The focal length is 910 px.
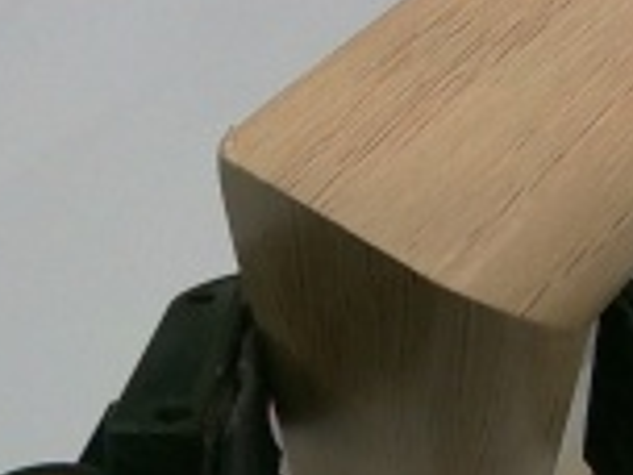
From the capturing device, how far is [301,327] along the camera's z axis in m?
0.08

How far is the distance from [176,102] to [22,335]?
0.09 metres

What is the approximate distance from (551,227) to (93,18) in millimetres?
260

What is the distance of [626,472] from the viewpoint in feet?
0.27

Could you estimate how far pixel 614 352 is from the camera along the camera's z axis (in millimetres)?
85

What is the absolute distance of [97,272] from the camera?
9.01 inches

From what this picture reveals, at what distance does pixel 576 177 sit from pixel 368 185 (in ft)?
0.05

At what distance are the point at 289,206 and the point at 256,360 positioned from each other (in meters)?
0.03

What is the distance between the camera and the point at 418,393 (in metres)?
0.08

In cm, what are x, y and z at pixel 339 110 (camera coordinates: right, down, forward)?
(0.2, -1.0, 7.5)

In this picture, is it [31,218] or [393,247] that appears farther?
[31,218]

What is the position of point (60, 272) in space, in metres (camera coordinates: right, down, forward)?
(-0.064, 0.009, 0.230)

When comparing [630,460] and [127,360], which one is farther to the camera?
[127,360]

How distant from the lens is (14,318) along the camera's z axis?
0.22 m

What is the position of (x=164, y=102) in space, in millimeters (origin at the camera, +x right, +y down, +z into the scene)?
(-44, -39, 271)

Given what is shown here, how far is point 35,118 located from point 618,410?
0.22 m

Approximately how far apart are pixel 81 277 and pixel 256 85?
8.0 cm

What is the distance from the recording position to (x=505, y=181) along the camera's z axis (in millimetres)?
70

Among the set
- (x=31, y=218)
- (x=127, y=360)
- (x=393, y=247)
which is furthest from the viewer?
(x=31, y=218)

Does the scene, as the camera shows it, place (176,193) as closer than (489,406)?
No

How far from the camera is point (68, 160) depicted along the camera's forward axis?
258 mm

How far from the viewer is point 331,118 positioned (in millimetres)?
75

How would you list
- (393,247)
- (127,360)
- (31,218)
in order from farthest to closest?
(31,218) → (127,360) → (393,247)
